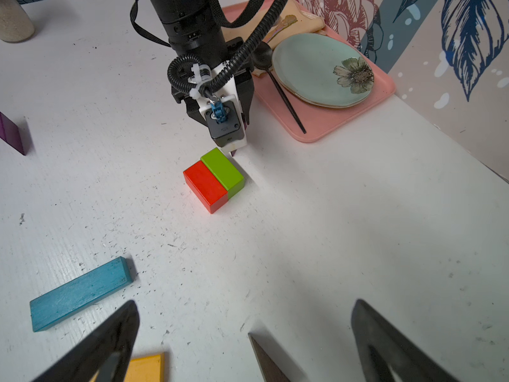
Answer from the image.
Q1. Is the brown wedge near (x=268, y=360) at a distance of less than 10 cm from the tips of the gripper fingers?
A1. No.

